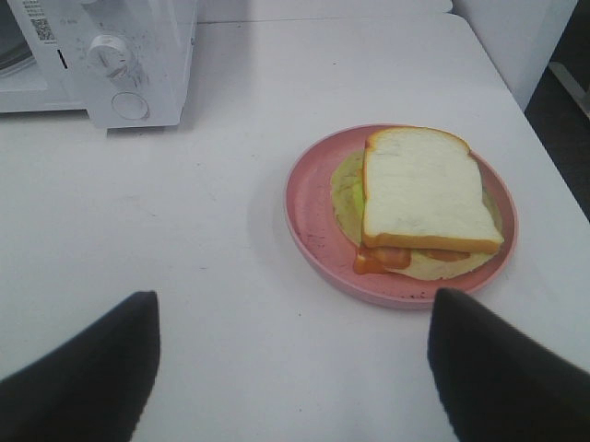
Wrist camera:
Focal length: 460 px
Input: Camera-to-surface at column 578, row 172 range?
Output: 1.553 meters.
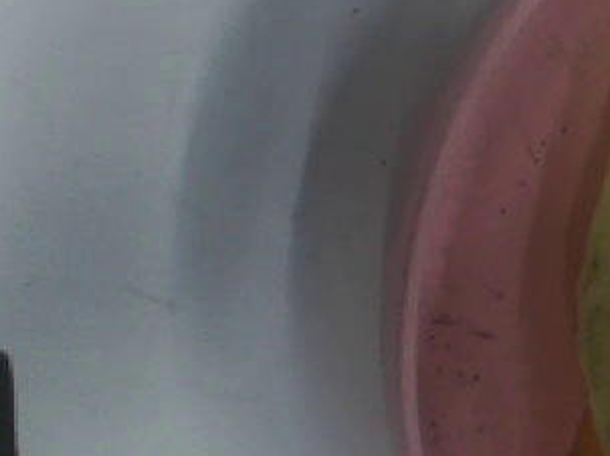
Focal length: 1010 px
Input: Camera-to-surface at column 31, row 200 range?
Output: 0.190 meters.
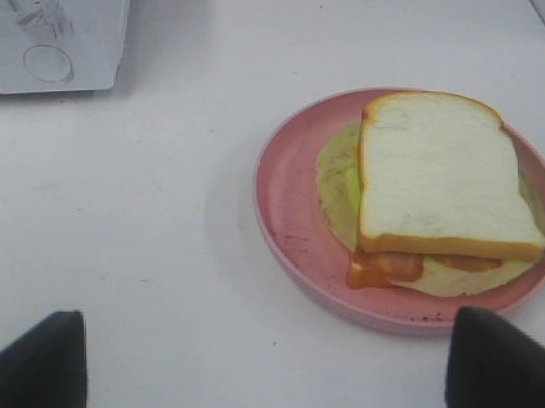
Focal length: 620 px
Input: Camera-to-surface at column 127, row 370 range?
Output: 0.371 meters.
